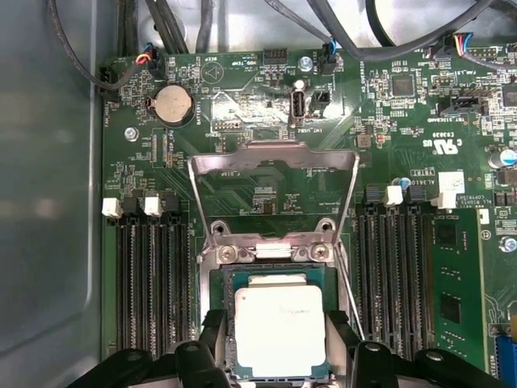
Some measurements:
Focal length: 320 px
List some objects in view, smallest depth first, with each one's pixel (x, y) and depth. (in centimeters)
1. black cable: [324, 12], 13.3 cm
2. black cable: [71, 55], 14.0 cm
3. green motherboard: [430, 222], 15.6 cm
4. black memory slot: [388, 327], 16.0 cm
5. black memory slot: [413, 232], 16.1 cm
6. black memory slot: [403, 264], 16.1 cm
7. black memory slot: [391, 221], 16.1 cm
8. black memory slot: [363, 289], 16.2 cm
9. black memory slot: [372, 233], 16.3 cm
10. metal CPU socket bracket: [222, 246], 16.3 cm
11. black memory slot: [163, 237], 16.4 cm
12. black memory slot: [145, 270], 16.4 cm
13. black cable: [376, 27], 17.6 cm
14. black cable: [170, 20], 18.6 cm
15. black cable: [161, 27], 18.6 cm
16. black cable: [202, 44], 18.8 cm
17. black cable: [121, 51], 18.8 cm
18. black cable: [131, 33], 19.1 cm

